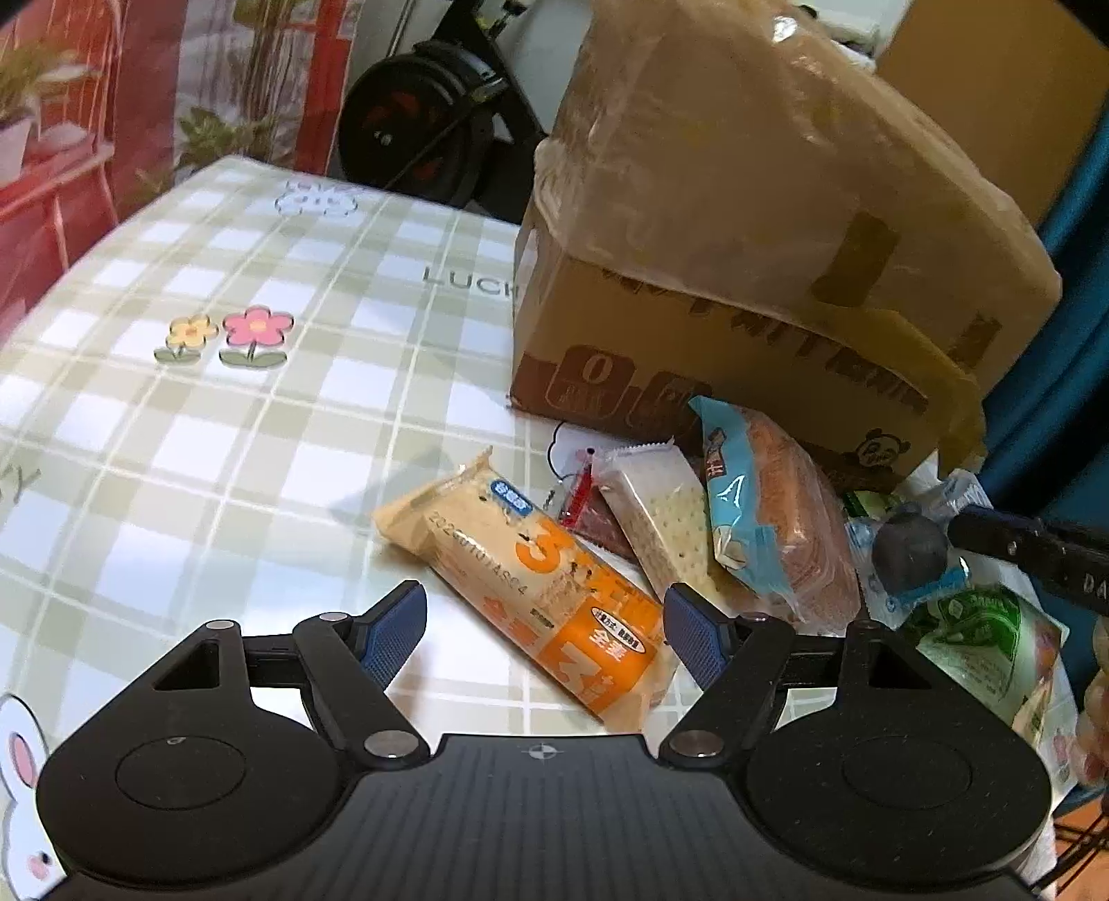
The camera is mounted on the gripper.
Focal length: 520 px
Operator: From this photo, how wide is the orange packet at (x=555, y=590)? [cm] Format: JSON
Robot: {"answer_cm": 4.5}
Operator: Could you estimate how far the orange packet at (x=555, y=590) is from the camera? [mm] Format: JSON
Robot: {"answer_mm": 179}
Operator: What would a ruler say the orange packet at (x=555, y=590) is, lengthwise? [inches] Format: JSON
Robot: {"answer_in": 4.6}
